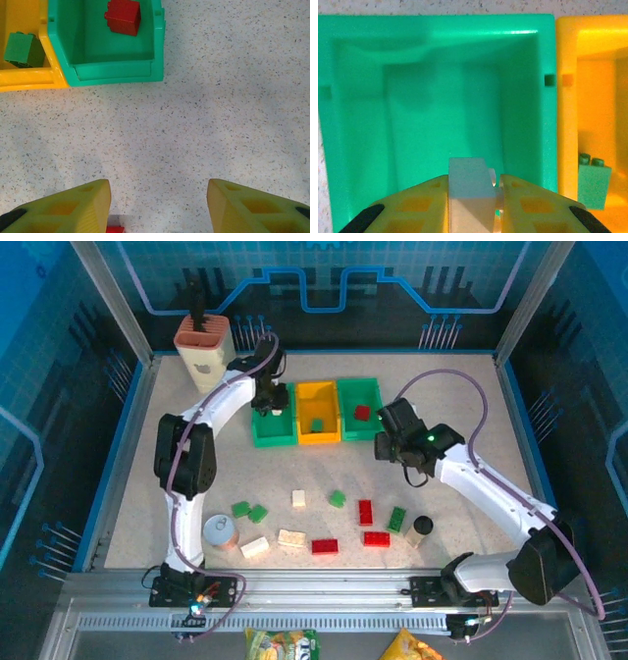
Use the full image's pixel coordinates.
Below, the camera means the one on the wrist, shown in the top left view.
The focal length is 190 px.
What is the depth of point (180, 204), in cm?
24.4
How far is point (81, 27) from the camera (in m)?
0.266
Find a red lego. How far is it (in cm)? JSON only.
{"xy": [123, 17], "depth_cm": 24.6}
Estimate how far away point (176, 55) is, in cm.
27.4
